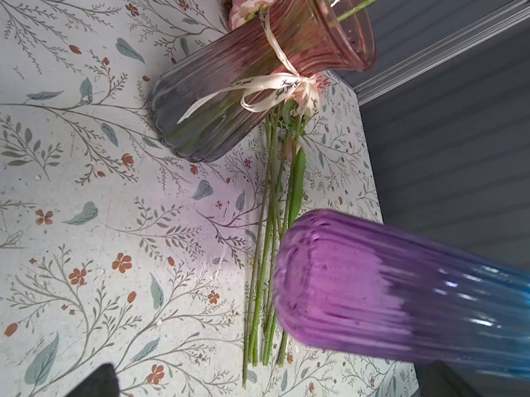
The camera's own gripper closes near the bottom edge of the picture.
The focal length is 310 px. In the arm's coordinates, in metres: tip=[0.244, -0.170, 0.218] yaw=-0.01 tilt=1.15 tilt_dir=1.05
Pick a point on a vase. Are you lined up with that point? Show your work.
Vase: pixel (323, 42)
Spot straight below the gripper: (52, 374)
Error right in the picture ≈ 0.060 m
Error up in the picture ≈ 0.199 m
Picture right, in the arm's axes = (cos(yaw), sin(yaw)) = (cos(-0.01), sin(-0.01)) = (1.000, -0.010)
Picture up, in the arm's axes = (-sin(yaw), cos(yaw)) = (0.010, 1.000)
Move = error right × picture right + error up × picture up = 0.060 × (1.000, -0.010) + 0.199 × (0.010, 1.000) = (0.062, 0.198) m
New position = tip + move = (0.244, -0.170) + (0.062, 0.198) = (0.306, 0.028) m
Length of the move = √(0.062² + 0.198²) = 0.207 m
Lined up (within 0.02 m)? 0.207 ≥ 0.02, so no
